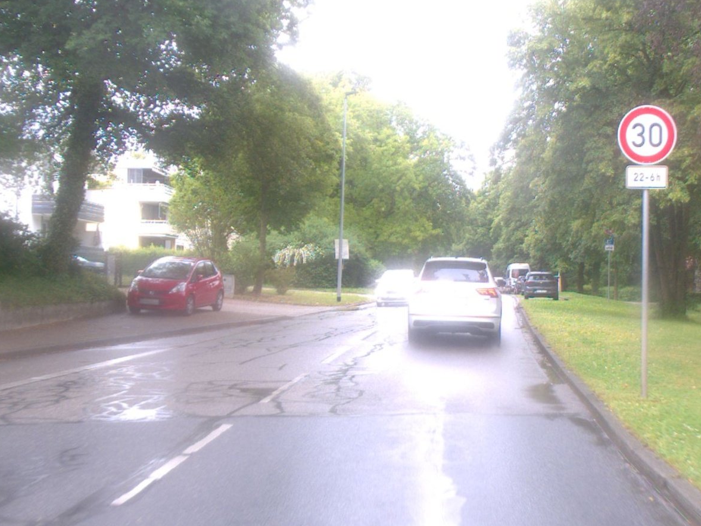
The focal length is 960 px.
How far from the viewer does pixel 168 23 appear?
17225 millimetres

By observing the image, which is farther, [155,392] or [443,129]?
[443,129]

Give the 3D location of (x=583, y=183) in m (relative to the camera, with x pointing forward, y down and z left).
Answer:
(31.13, -2.50, -7.62)

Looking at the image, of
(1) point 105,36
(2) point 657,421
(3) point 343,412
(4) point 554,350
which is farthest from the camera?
(1) point 105,36

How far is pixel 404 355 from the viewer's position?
15.8m

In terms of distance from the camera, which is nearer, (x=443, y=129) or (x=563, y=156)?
(x=563, y=156)

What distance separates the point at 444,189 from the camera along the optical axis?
6956 cm

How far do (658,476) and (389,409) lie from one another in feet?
11.4

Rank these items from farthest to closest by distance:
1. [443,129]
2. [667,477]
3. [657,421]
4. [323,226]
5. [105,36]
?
[443,129] > [323,226] > [105,36] > [657,421] > [667,477]

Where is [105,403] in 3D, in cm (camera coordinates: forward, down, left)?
(1009, 138, 253)

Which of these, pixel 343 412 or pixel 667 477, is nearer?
pixel 667 477

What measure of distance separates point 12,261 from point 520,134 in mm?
17326

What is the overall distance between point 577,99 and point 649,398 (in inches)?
1084

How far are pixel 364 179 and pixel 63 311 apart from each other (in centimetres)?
4736

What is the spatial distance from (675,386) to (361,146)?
6382 centimetres

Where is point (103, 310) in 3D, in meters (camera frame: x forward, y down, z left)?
(25.79, 1.18, 6.50)

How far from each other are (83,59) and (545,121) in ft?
56.6

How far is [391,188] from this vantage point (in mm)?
75976

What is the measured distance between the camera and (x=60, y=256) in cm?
2573

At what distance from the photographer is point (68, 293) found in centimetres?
2359

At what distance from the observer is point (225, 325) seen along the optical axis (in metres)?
24.6

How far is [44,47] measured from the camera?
18528 millimetres

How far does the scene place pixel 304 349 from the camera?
54.3 feet
